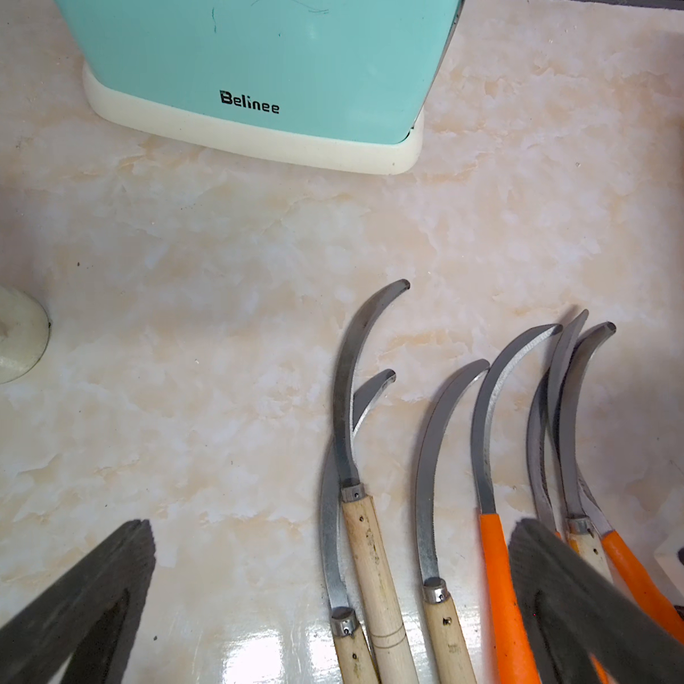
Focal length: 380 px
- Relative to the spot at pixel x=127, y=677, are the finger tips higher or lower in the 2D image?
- Higher
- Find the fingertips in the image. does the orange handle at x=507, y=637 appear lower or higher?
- Lower
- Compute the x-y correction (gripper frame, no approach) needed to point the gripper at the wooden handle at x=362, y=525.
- 24 mm right; 140 mm down
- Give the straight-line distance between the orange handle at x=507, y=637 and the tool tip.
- About 252 mm
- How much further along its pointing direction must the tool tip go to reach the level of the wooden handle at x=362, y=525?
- About 111 mm
